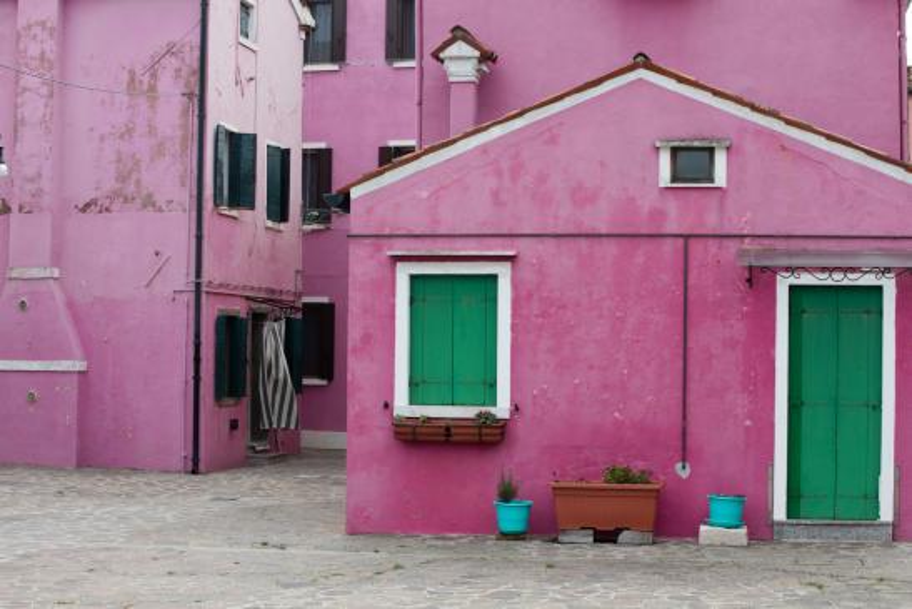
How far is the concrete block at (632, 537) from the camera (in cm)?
1311.7
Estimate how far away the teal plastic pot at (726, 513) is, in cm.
1307.8
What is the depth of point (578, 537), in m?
13.195
